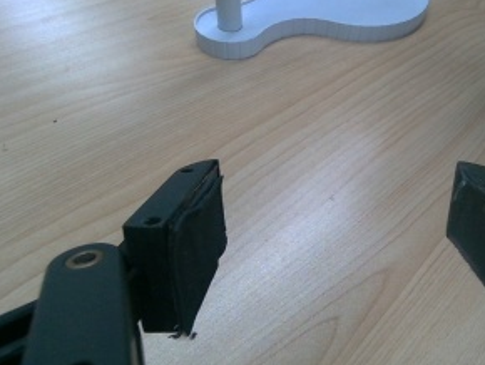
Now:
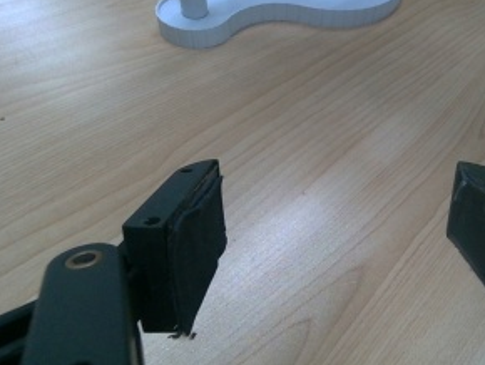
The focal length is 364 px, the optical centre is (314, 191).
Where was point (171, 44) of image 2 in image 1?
[207, 55]
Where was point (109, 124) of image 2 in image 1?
[151, 128]
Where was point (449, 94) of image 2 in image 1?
[471, 108]
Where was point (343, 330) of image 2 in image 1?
[369, 329]
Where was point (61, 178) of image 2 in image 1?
[107, 177]
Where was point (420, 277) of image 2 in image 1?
[443, 282]
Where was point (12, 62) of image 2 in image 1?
[63, 69]
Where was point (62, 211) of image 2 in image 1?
[108, 207]
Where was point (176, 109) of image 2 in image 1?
[212, 116]
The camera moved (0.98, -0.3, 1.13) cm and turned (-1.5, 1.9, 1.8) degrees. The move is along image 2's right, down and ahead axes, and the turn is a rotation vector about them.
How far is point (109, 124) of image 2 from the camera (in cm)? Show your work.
Same point in image 1: (151, 128)
Lens distortion: small
Without the rotation = (151, 128) rotated by (1.5, -1.9, -1.8) degrees = (133, 123)
Disparity in x = 133 − 109 = 24 px
Pixels from centre = 133 − 314 = -181 px
Depth = (focal length × move right − pixels from centre × move ahead) / disparity = (364 × 0.98 − (-181) × 1.13) / 24 = (356.72 − (-204.53)) / 24 = 561.25 / 24 = 23.4 cm
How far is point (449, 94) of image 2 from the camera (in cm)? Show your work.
Same point in image 1: (471, 108)
Lens distortion: small
Without the rotation = (471, 108) rotated by (1.5, -1.9, -1.8) degrees = (455, 94)
Disparity in x = 455 − 449 = 6 px, too small to triangulate
Estimated depth ≈ 28.2 cm
